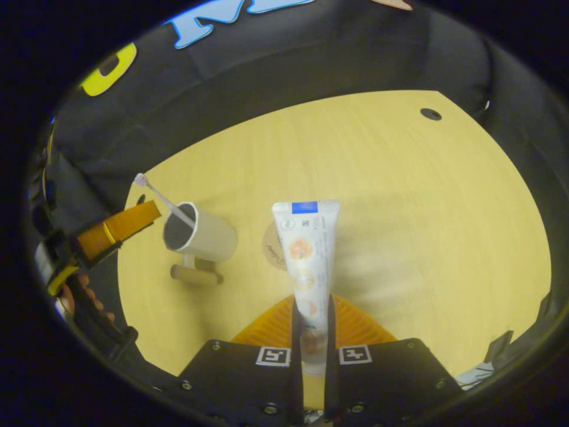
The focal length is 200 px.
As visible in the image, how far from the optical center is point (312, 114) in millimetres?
417

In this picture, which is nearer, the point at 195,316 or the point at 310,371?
the point at 310,371

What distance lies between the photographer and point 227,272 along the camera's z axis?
279 mm

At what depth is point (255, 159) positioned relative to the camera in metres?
0.383

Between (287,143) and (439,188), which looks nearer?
(439,188)

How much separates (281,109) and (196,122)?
26.3 centimetres

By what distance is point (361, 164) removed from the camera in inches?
11.71

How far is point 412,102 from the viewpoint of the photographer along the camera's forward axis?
34.6cm

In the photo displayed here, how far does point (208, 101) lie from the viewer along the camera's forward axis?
17.04 inches

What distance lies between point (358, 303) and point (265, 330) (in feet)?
0.523

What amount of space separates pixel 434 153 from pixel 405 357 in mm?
367

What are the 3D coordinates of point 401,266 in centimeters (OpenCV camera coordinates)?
(14.7, 7.3, 20.5)

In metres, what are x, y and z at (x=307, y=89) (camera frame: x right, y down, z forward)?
(0.050, -0.380, 0.425)

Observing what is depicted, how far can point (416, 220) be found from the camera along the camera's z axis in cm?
22.6

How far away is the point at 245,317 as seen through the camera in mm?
237

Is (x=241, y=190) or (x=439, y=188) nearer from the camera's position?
(x=439, y=188)

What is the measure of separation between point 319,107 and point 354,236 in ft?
1.268

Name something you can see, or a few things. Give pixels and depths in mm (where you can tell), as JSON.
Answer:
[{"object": "toothbrush", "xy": [164, 200]}, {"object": "pale wooden desktop", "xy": [382, 196], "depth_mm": 260}, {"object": "white cup", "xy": [201, 233], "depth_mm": 221}, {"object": "toothpaste", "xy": [306, 260], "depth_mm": 107}]
